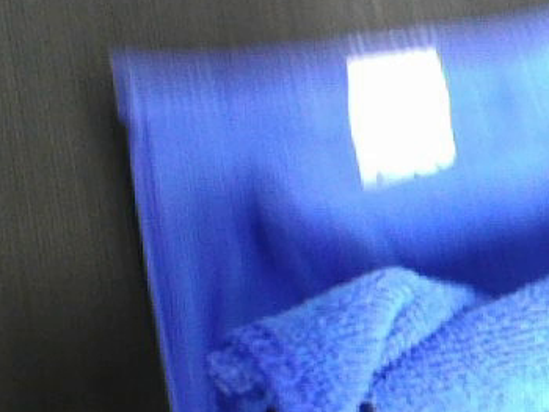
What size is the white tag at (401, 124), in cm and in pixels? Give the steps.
True size ≈ 3.2 cm
Opposite edges: (392, 52), (408, 179)
Size in pixels = √((408 − 392)² + (179 − 52)²) = 128 px
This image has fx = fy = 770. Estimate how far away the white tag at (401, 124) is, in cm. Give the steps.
Distance from the camera = focal length × true size ÷ size in pixels = 770 × 3.2 ÷ 128 = 19.2 cm
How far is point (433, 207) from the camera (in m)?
0.191
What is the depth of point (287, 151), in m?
0.183
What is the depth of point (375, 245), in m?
0.186
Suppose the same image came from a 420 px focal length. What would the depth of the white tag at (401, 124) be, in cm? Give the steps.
Distance from the camera = focal length × true size ÷ size in pixels = 420 × 3.2 ÷ 128 = 10.5 cm
